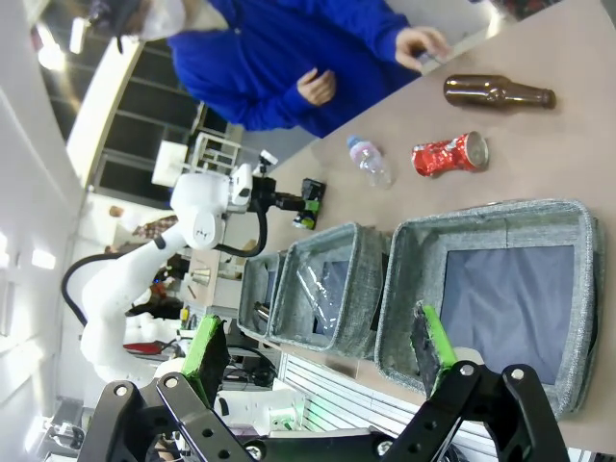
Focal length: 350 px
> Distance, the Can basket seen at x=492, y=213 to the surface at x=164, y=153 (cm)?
490.1 cm.
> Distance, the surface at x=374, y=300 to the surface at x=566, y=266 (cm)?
29.7 cm.
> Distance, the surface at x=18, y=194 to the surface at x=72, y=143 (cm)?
230.4 cm.
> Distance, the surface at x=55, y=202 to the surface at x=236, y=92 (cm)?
395.6 cm.
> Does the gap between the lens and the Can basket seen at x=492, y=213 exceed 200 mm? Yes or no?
Yes.
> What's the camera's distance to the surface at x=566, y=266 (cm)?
32.1 cm.
